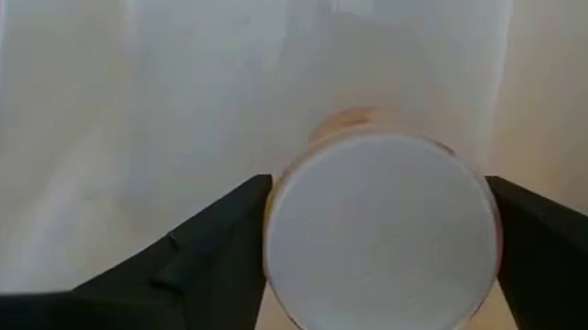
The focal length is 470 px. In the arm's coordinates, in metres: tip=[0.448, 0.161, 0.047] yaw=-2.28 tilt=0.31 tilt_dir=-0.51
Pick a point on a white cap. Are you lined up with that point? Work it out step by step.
White cap: pixel (382, 242)
Spot straight below the gripper: (383, 193)
Error right in the picture ≈ -0.001 m
Error up in the picture ≈ -0.003 m
Picture right, in the arm's axes = (cos(yaw), sin(yaw)) = (cos(-2.28), sin(-2.28)) = (-0.651, -0.759)
Picture up, in the arm's axes = (-sin(yaw), cos(yaw)) = (0.759, -0.651)
Move = error right * picture right + error up * picture up = -0.001 * (-0.651, -0.759) + (-0.003) * (0.759, -0.651) = (-0.002, 0.003) m
Goal = tip + move = (0.448, 0.161) + (-0.002, 0.003) = (0.446, 0.164) m
Length of the move = sqrt((-0.002)^2 + 0.003^2) = 0.004 m
Lined up (within 0.02 m)? 0.004 < 0.02, so yes
